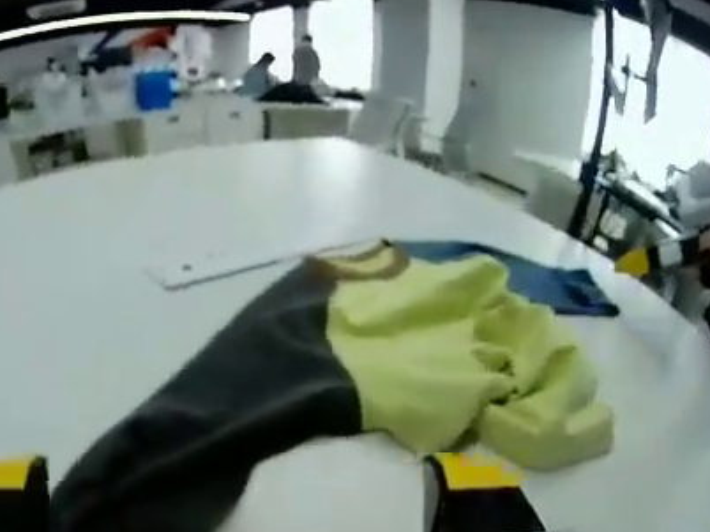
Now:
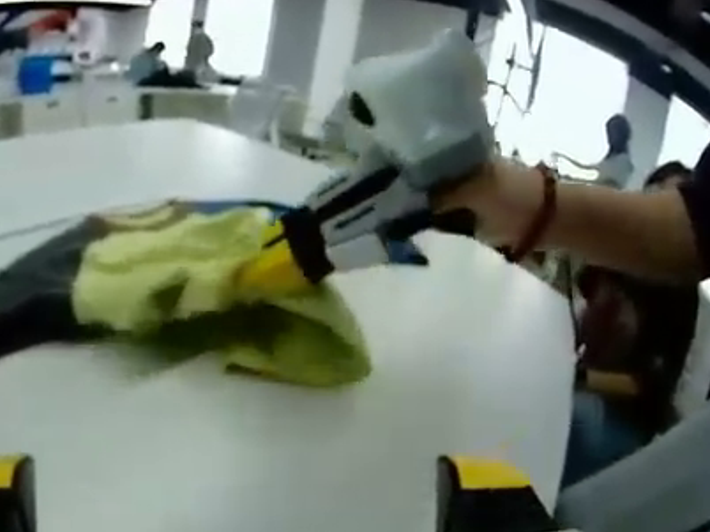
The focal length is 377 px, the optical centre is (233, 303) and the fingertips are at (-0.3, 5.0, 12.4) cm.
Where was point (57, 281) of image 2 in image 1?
[308, 350]
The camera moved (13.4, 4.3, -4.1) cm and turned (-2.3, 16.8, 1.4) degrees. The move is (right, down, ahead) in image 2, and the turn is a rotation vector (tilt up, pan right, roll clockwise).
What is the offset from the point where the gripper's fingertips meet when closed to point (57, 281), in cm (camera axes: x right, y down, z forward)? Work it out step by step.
In image 1: (308, 350)
Lens distortion: too large to triangulate
Depth ≈ 31.3 cm
Right of the camera ≈ -15.9 cm
Down from the camera ≈ -2.0 cm
From the fingertips = (right, down, depth) - fingertips = (-15.9, -2.0, 31.3) - (-0.3, 5.0, 12.4) = (-15.6, -7.0, 18.9) cm
Between the fingers? no
